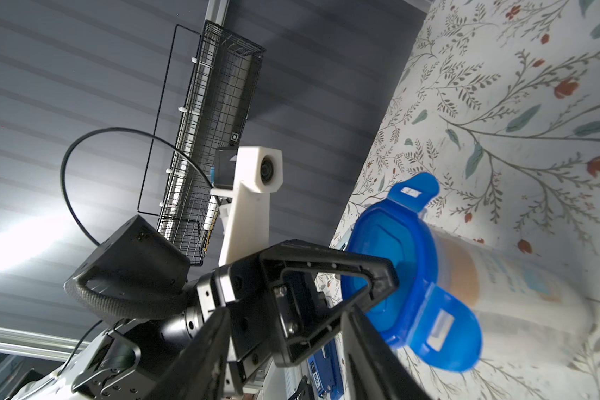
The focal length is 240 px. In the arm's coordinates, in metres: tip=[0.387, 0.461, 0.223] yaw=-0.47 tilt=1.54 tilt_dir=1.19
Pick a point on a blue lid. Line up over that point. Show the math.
Blue lid: at (420, 314)
Going straight down, the gripper lands at: (453, 362)
Gap right in the image ≈ 0.006 m (measured in the arm's xy plane; from this camera angle, the point appears left of the landing spot)
Gap up in the image ≈ 0.015 m
Image right, in the arm's axes = (cos(yaw), sin(yaw)) = (cos(-0.47), sin(-0.47)) = (0.892, -0.453)
Image up, in the arm's axes = (-sin(yaw), cos(yaw)) = (0.453, 0.892)
Move = gap right · image right + gap up · image up = 0.006 · (0.892, -0.453) + 0.015 · (0.453, 0.892) = (0.012, 0.011) m
Target = tip + move = (0.387, 0.461) + (0.012, 0.011) = (0.399, 0.472) m
Distance to move = √(0.012² + 0.011²) = 0.016 m
Lined up before moving (within 0.02 m)? 0.016 < 0.02, so yes
